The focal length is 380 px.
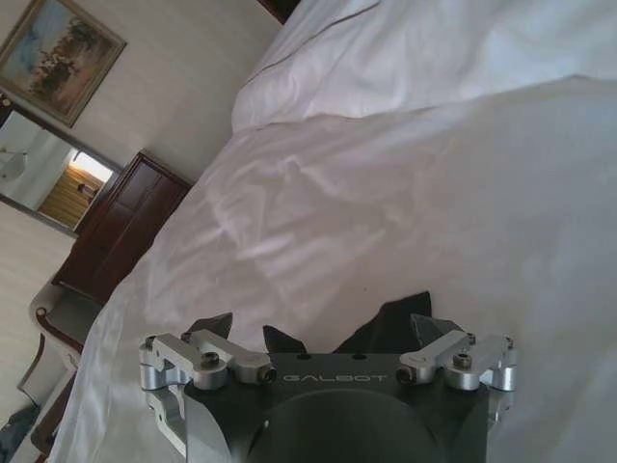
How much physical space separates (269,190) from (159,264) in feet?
1.779

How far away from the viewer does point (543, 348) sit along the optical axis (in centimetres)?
17.9

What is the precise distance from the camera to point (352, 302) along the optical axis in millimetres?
324

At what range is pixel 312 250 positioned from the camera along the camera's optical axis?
0.426 metres

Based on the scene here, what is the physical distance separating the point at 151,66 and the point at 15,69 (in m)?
0.931

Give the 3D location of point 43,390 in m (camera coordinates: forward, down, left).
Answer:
(3.255, 1.357, 2.271)

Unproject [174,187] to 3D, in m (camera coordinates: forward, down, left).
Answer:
(2.845, -0.352, 0.980)

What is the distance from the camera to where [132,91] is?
9.841 feet

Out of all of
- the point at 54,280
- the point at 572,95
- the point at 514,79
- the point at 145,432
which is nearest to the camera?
the point at 572,95

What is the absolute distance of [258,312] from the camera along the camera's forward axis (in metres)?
0.457

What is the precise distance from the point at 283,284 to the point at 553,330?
303mm

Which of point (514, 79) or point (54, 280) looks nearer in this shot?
point (514, 79)

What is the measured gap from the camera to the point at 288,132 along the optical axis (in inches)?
30.17

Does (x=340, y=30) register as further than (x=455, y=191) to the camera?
Yes

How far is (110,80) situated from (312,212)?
312.3 centimetres

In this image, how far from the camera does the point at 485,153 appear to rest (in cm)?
28.1

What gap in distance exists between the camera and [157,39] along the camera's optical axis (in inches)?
116.69
